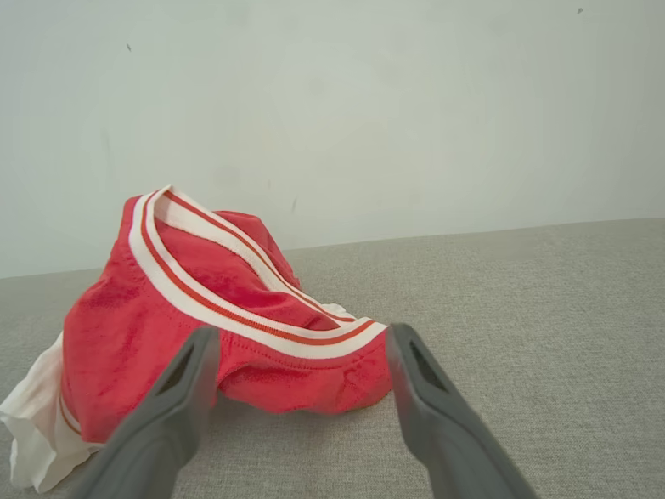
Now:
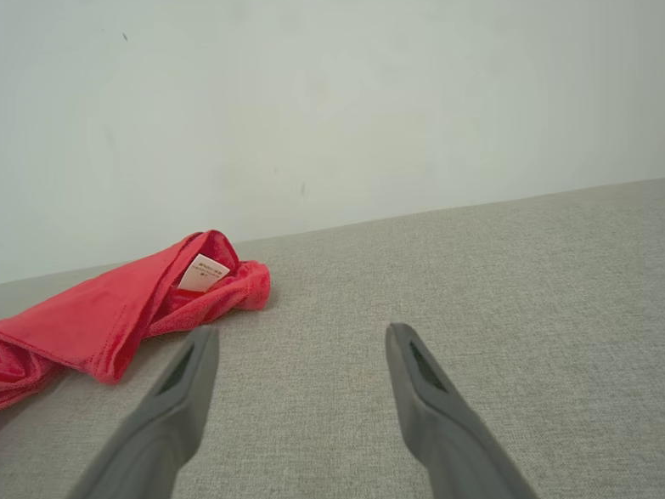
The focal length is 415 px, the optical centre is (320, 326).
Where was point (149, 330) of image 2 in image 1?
hidden
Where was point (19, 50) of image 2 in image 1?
[21, 51]
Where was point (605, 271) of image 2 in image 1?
[571, 308]
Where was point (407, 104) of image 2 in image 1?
[398, 132]
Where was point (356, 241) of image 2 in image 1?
[343, 263]
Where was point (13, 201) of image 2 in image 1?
[4, 198]
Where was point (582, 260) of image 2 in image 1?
[550, 296]
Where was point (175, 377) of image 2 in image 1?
on the gripper
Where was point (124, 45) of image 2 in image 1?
[127, 55]
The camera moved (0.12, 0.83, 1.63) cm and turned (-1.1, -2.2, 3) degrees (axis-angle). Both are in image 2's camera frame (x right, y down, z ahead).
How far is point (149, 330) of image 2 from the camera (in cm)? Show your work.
In image 1: hidden, so can't triangulate
Depth by eye ≈ 27.9 cm
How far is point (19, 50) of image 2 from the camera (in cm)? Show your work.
In image 1: (21, 51)
Lens distortion: too large to triangulate
Depth by eye ≈ 56.3 cm
